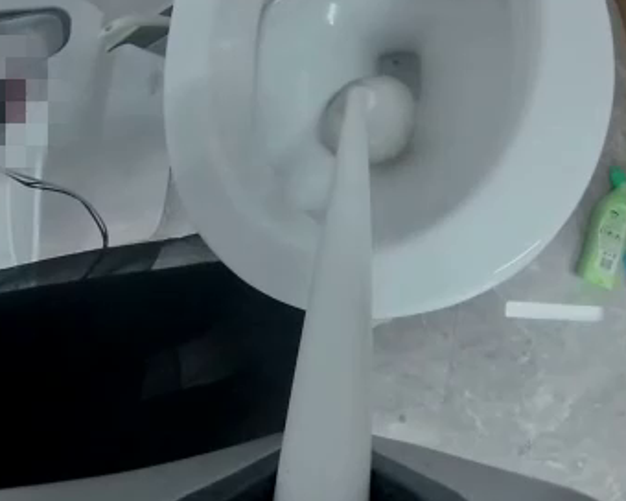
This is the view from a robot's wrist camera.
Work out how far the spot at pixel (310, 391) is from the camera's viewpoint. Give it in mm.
Roughly 72 millimeters from the viewpoint.
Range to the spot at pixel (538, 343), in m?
Roughly 0.453 meters.
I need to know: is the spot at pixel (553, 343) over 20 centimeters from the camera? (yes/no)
yes
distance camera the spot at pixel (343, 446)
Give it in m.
Maybe 0.060 meters.
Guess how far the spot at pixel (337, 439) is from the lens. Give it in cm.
It's 6.2 centimeters away.
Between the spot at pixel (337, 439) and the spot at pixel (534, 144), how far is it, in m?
About 0.167 meters, straight-line.
